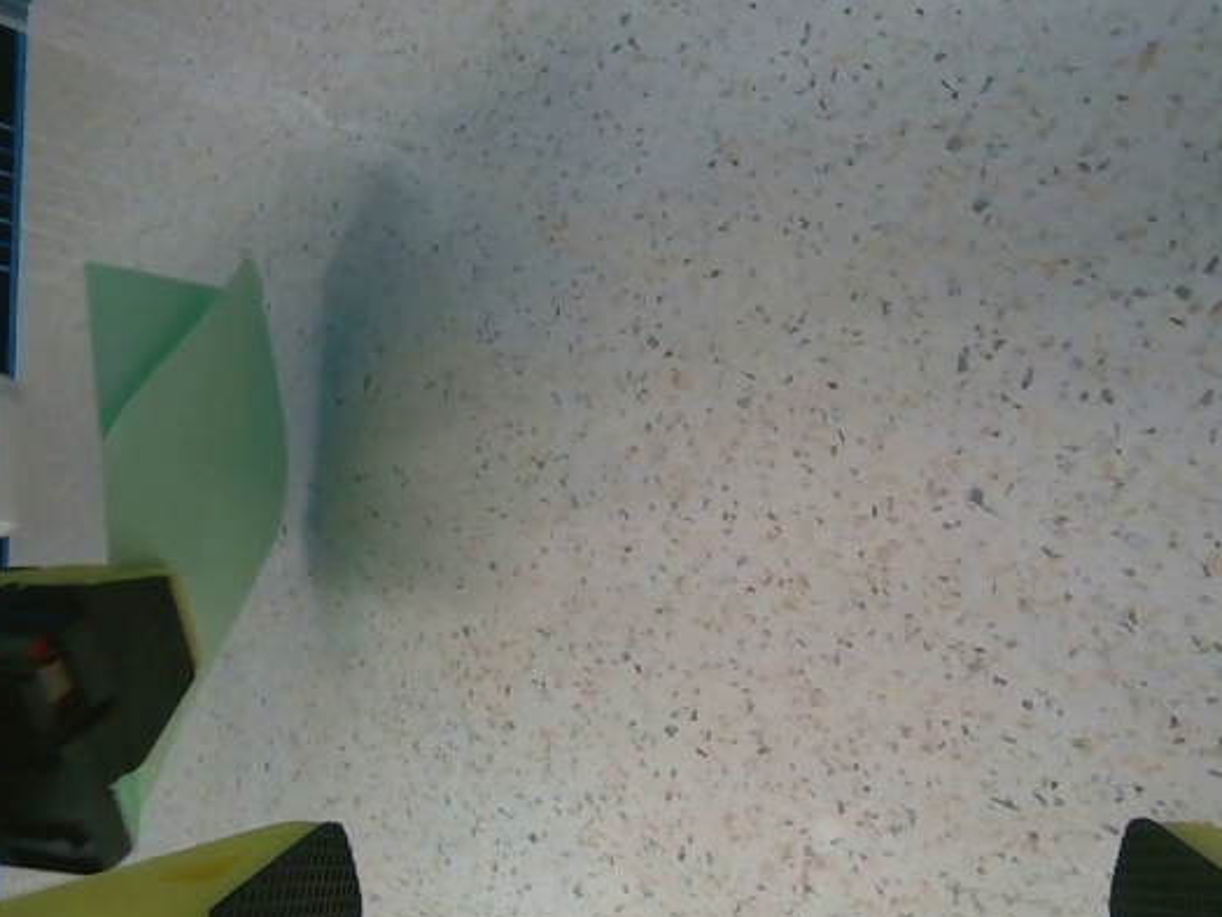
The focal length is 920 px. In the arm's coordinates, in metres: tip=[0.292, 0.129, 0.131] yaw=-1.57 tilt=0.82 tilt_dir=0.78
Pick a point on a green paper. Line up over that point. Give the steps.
Green paper: pixel (183, 351)
Going straight down, the gripper lands at: (1090, 734)
Error right in the picture ≈ -0.258 m
Error up in the picture ≈ 0.113 m
Picture right, in the arm's axes = (cos(yaw), sin(yaw)) = (cos(-1.57), sin(-1.57)) = (0.001, -1.000)
Picture up, in the arm's axes = (-sin(yaw), cos(yaw)) = (1.000, 0.001)
Move = error right × picture right + error up × picture up = -0.258 × (0.001, -1.000) + 0.113 × (1.000, 0.001) = (0.113, 0.258) m
Target = tip + move = (0.292, 0.129) + (0.113, 0.258) = (0.405, 0.387) m
Distance to move = √(0.113² + 0.258²) = 0.282 m
Lined up before moving (within 0.02 m)? 0.282 ≥ 0.02, so no
